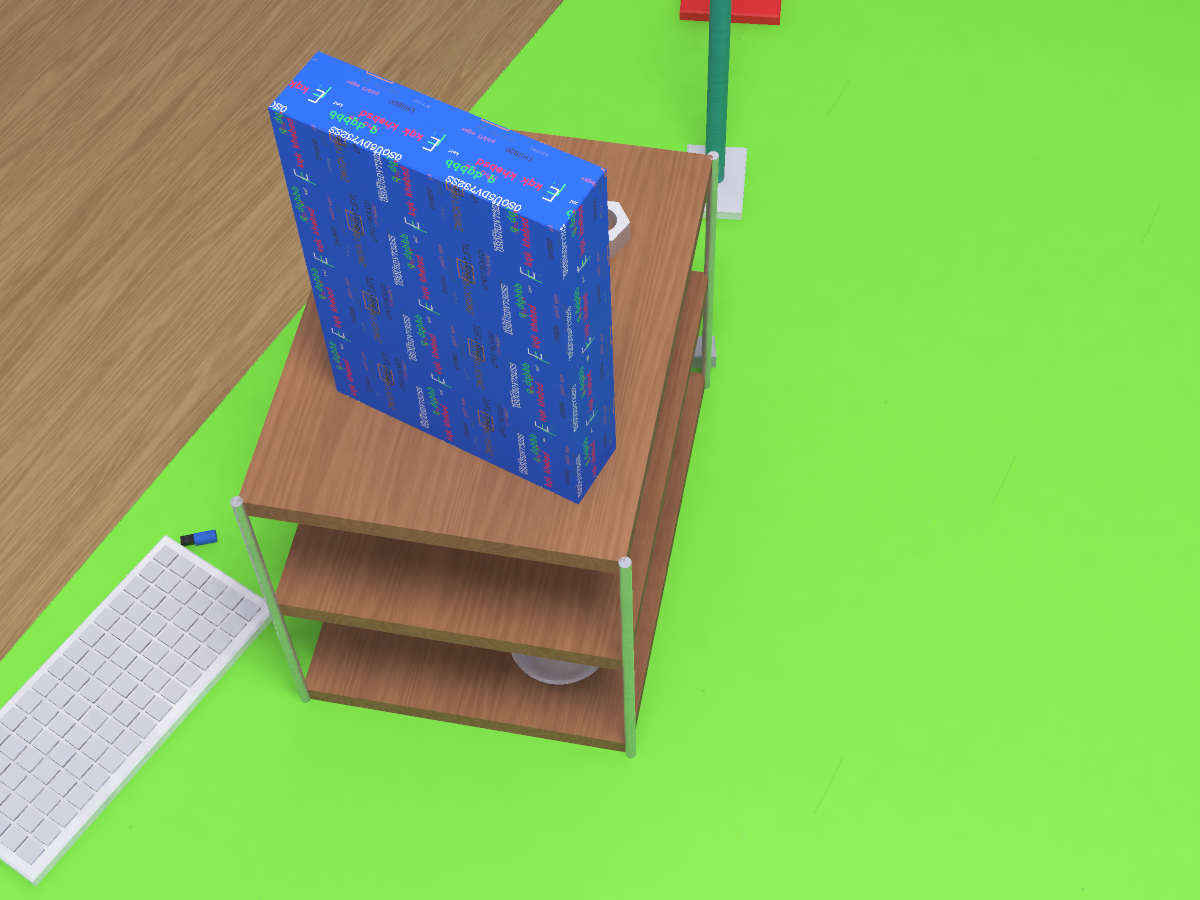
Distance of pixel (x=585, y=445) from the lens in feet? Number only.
4.3
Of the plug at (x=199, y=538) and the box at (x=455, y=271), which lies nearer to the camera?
box
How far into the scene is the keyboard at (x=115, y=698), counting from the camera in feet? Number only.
5.3
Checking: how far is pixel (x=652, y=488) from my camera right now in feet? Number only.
5.0
